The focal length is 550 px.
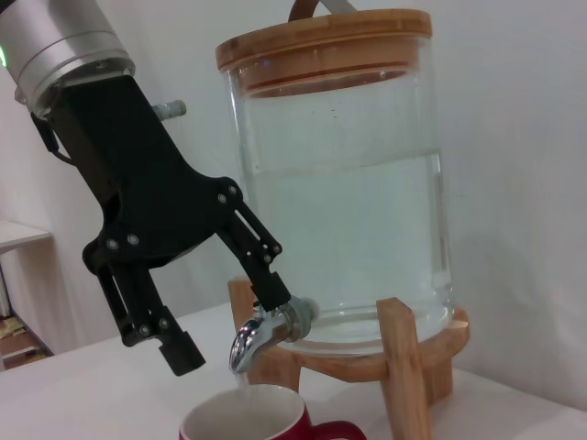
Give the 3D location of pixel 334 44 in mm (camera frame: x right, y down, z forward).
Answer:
(21, -108, 337)

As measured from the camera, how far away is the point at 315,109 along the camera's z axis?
35.6 centimetres

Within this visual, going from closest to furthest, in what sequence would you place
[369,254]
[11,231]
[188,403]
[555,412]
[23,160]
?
[369,254] → [555,412] → [188,403] → [23,160] → [11,231]

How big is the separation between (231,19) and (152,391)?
506mm

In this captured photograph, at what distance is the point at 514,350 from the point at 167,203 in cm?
38.1

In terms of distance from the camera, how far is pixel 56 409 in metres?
0.622

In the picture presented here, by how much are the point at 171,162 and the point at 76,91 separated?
0.180ft

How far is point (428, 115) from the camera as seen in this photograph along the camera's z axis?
38.6 centimetres

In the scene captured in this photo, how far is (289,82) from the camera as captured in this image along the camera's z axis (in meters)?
0.353

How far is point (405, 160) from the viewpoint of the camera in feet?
1.200

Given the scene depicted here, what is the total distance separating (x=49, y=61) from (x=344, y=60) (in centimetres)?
16.7

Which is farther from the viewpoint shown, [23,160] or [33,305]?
[33,305]

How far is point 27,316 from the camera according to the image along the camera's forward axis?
2916 mm

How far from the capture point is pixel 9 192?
253.6 cm

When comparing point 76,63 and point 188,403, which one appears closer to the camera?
point 76,63

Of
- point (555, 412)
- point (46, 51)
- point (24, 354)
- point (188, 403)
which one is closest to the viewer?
point (46, 51)

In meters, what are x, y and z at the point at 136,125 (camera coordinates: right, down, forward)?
(-0.081, -0.048, 0.275)

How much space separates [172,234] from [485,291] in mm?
356

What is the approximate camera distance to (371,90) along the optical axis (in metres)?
0.354

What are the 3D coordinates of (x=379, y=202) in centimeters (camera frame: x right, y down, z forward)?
(5.2, -1.4, 36.3)

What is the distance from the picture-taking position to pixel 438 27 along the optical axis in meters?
0.512

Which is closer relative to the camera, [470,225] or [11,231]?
[470,225]

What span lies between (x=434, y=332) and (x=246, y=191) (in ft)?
0.546
